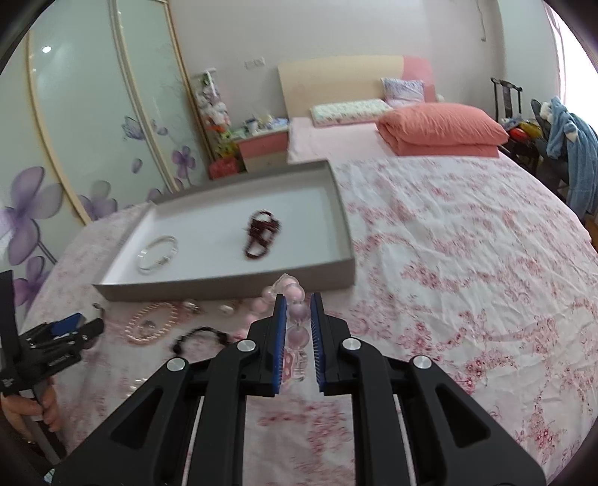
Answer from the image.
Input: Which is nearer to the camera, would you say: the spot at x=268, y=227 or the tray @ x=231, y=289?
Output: The tray @ x=231, y=289 is nearer the lens.
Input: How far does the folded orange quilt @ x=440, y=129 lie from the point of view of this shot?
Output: About 860 mm.
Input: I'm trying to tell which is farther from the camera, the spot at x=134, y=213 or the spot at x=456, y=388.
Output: I'd go with the spot at x=134, y=213.
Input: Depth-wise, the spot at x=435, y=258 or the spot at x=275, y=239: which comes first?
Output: Should be the spot at x=435, y=258.
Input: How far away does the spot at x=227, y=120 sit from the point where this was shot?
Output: Estimated at 1870 mm.
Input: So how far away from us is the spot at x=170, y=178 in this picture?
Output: The depth is 1484 mm.
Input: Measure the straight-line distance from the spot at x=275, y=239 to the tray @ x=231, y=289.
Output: It's about 85 mm.
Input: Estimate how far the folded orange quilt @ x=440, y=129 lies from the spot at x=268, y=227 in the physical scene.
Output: Looks like 1080 mm.
